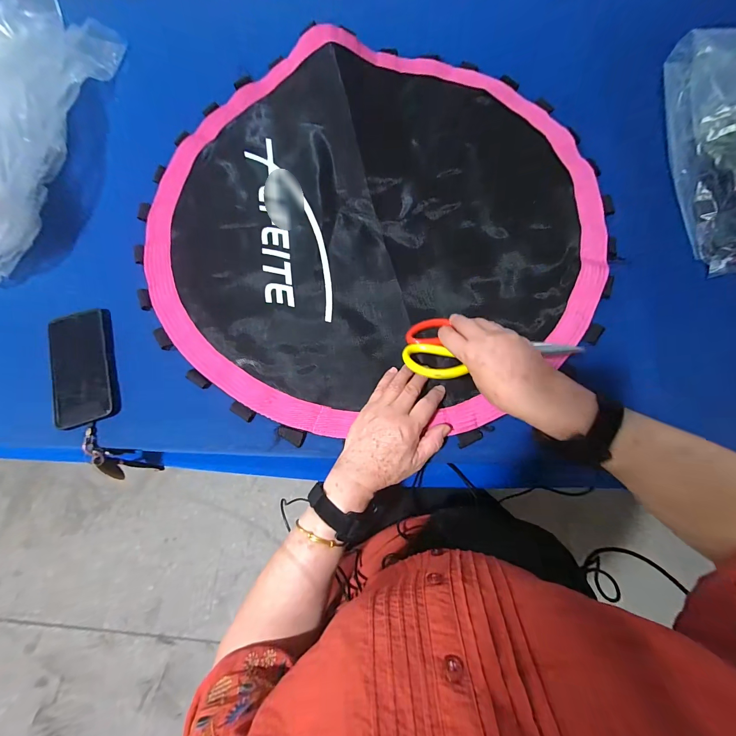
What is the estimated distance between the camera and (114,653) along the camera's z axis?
3.268 ft

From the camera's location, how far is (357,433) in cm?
39.8

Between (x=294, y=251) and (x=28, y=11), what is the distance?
1.941 feet

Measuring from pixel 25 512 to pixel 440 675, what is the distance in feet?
5.02

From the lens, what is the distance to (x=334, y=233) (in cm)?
50.8

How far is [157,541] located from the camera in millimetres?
1074

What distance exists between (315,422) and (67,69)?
2.461ft

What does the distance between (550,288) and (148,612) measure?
1.42 meters

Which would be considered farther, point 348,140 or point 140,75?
point 140,75

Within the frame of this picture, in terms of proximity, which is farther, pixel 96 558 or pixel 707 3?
pixel 96 558

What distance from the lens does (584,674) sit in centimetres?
18.3

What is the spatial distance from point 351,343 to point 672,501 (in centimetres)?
37.7

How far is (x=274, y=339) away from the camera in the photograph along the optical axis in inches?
18.49

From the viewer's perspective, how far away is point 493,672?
0.20 metres

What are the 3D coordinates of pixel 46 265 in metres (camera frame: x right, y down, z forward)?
(-0.509, -0.162, 0.508)

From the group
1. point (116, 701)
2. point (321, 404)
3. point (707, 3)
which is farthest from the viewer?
point (116, 701)

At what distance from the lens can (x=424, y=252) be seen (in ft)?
1.64

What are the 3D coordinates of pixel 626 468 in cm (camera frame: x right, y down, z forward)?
(23.9, 9.3, 29.7)

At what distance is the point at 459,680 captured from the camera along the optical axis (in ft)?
0.65

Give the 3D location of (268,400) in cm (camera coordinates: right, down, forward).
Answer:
(-13.6, 4.4, 43.9)

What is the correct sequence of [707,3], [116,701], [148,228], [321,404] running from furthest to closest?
1. [116,701]
2. [707,3]
3. [148,228]
4. [321,404]

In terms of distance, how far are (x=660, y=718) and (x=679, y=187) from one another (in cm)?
68.8

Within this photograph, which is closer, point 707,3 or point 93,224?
point 93,224
